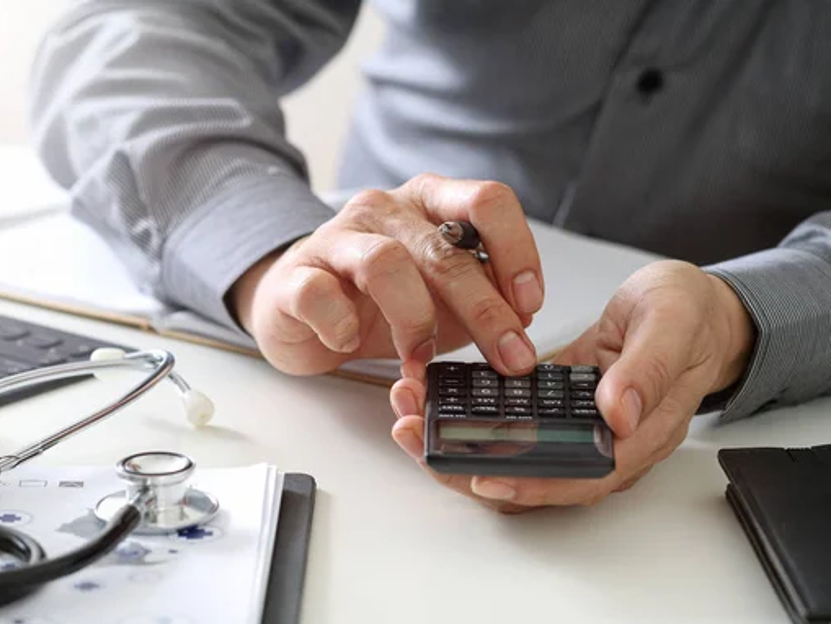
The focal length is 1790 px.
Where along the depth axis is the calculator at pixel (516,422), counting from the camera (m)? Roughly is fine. 0.71
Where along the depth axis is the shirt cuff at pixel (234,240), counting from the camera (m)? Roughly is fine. 0.90
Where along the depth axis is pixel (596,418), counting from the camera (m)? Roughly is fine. 0.71
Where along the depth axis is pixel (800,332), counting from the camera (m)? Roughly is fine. 0.82
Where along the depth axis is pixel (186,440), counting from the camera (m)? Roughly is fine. 0.79
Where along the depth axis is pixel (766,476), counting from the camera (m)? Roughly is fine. 0.73
